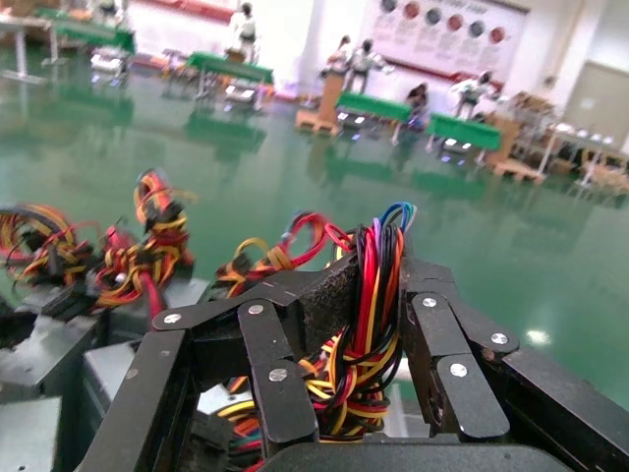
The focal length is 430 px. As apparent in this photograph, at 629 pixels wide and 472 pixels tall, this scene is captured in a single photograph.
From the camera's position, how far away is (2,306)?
14.01 inches

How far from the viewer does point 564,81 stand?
6.218 metres

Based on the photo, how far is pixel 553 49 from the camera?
6.198m

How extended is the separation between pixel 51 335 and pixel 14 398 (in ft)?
0.190

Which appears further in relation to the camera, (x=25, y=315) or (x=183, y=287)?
(x=183, y=287)

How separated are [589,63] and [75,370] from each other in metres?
7.713

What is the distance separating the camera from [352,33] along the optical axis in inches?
255.49

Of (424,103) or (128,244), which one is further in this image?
(424,103)

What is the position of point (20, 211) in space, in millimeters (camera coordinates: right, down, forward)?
(-292, -24, 457)

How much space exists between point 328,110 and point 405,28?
1.767 meters

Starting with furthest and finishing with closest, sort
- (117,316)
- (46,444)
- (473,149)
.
1. (473,149)
2. (117,316)
3. (46,444)

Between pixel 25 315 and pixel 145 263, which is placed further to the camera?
pixel 145 263

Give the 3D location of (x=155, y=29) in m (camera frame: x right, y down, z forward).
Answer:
(-2.347, -3.088, 6.658)

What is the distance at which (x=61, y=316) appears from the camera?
384 millimetres

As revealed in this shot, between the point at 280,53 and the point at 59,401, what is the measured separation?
706.3 cm

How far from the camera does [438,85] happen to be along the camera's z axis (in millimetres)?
6631

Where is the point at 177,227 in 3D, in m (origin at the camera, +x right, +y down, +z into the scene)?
(-0.140, -0.009, 0.458)

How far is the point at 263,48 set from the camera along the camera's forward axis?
6.734 meters

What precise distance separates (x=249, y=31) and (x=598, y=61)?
526.2cm

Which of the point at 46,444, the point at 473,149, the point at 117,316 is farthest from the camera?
the point at 473,149

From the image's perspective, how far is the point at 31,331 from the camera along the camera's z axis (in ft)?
1.150

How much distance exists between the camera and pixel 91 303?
38.7 cm

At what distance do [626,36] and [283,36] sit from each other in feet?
16.904
